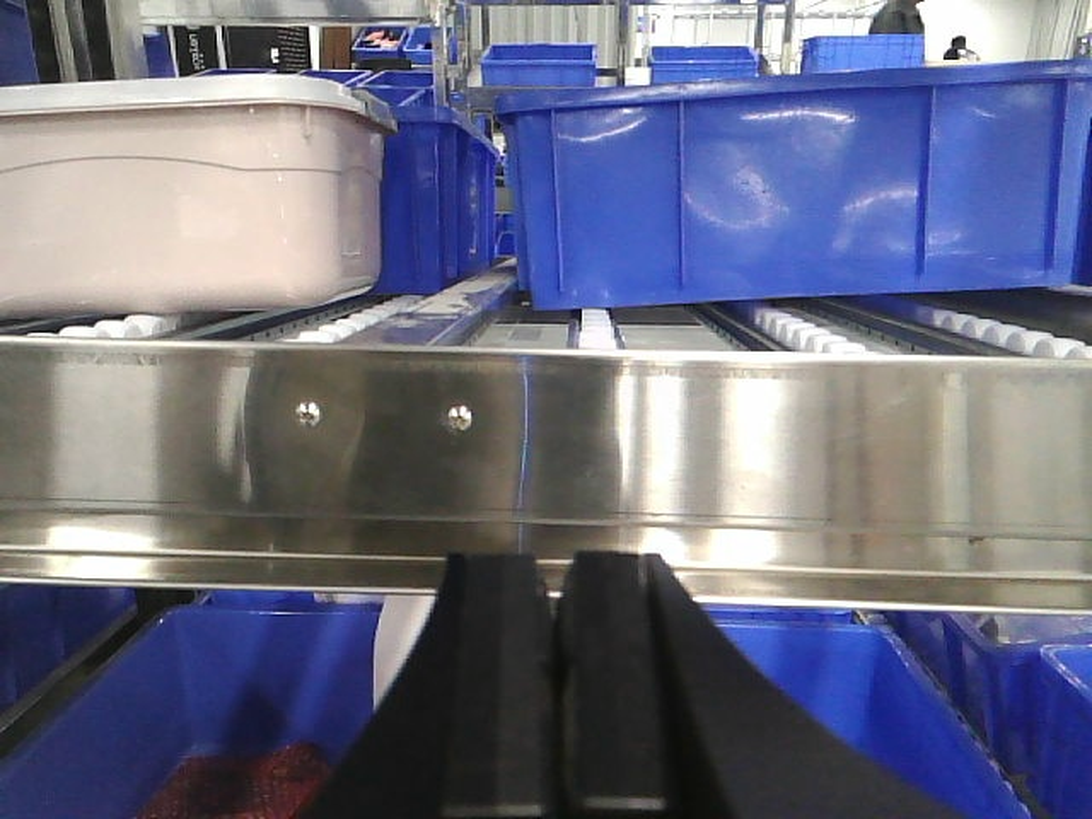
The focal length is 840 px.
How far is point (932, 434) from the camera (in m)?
0.305
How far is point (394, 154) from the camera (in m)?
0.732
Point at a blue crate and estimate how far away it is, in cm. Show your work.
Pixel: (821, 183)
Endpoints: (793, 77), (804, 295)
Apparent span = √((804 − 793)² + (295 − 77)²) = 218 px
True span ≈ 16.3 cm
Distance from the camera = focal length × true span ÷ apparent span = 840 × 16.3 ÷ 218 = 62.8 cm
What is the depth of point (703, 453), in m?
0.315
